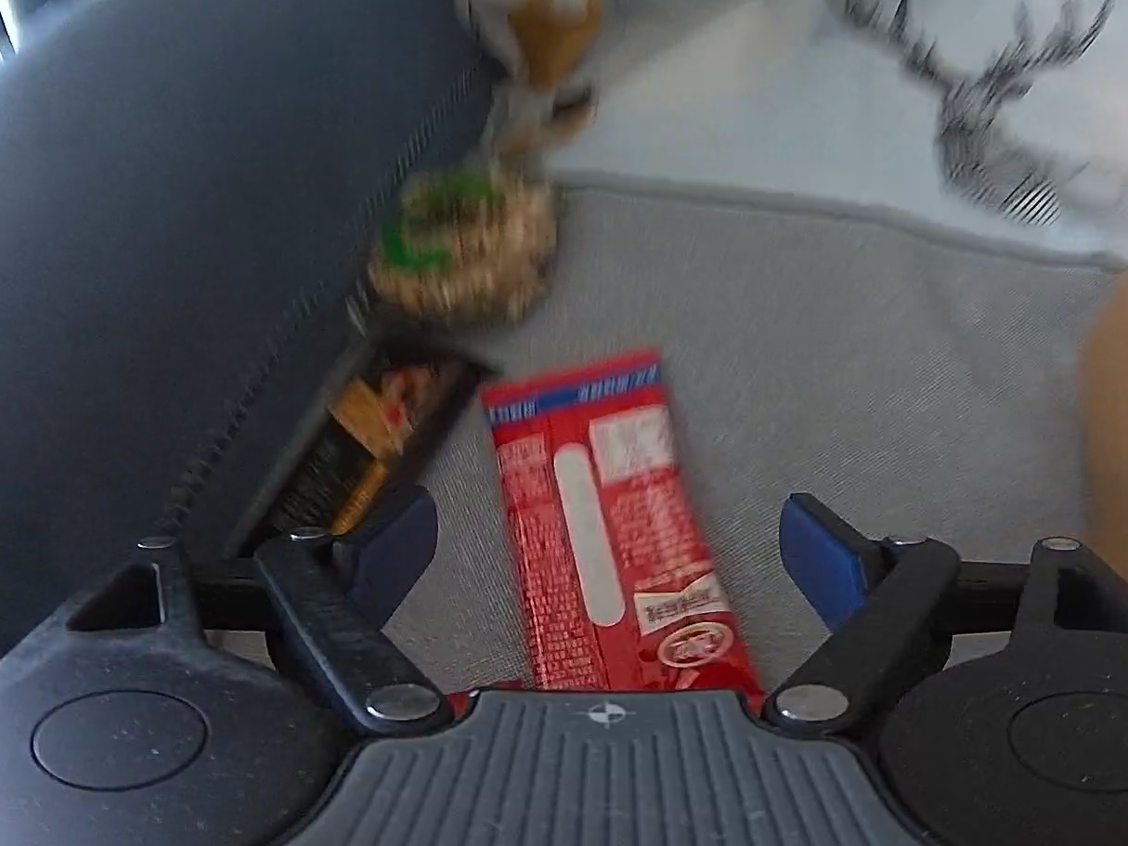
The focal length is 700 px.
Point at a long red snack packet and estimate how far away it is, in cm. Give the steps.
Pixel: (607, 514)
Edges: (516, 569), (698, 524)
Apparent size = sqrt((698 - 516)^2 + (569 - 524)^2) = 187 px
Physical size ≈ 5.7 cm
Depth = focal length * physical size / apparent size = 700 * 5.7 / 187 = 21.3 cm
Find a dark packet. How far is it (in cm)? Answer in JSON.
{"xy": [375, 431], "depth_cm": 24.5}
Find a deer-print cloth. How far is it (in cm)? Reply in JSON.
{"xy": [988, 87], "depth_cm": 33.7}
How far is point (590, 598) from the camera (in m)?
0.193
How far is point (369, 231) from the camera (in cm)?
30.7
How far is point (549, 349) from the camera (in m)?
0.260
